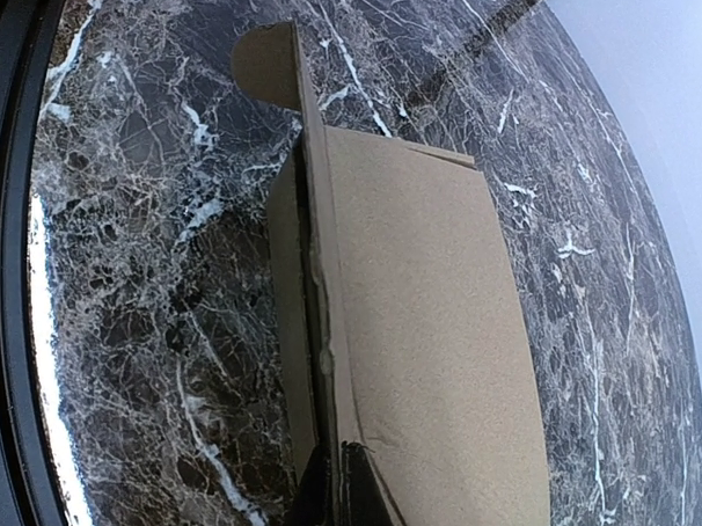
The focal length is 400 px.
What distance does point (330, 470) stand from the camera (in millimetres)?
81

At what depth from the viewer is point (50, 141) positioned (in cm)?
14.1

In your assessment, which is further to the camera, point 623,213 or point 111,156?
point 623,213

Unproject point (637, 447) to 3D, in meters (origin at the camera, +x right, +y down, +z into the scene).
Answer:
(0.277, 0.177, 0.285)

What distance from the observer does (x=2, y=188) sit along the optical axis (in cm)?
12.5

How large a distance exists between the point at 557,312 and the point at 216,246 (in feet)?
0.789

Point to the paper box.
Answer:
[429,306]

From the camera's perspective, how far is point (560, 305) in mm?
272

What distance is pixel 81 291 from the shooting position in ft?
0.438

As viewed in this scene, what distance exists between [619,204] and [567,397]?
0.275 metres

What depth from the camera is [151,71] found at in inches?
6.90

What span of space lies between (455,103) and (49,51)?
281mm

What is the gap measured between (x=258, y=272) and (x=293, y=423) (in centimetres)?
6.7

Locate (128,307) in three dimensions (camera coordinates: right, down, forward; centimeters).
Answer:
(-8.9, 1.8, 14.1)

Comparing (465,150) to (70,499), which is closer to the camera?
(70,499)

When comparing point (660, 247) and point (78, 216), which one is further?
point (660, 247)

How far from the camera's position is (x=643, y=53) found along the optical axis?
0.467 meters

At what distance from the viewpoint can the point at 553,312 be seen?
265 millimetres
